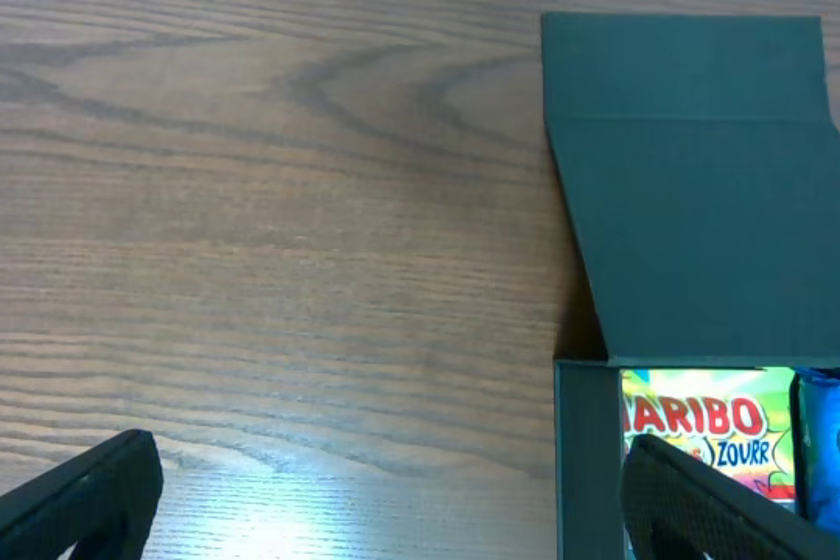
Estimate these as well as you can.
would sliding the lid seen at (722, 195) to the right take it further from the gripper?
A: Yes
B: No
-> A: Yes
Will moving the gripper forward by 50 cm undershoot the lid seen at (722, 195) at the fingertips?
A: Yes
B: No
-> B: No
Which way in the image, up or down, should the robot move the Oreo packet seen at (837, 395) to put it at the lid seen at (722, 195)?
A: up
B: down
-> A: up
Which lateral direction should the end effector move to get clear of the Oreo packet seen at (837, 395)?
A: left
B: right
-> A: left
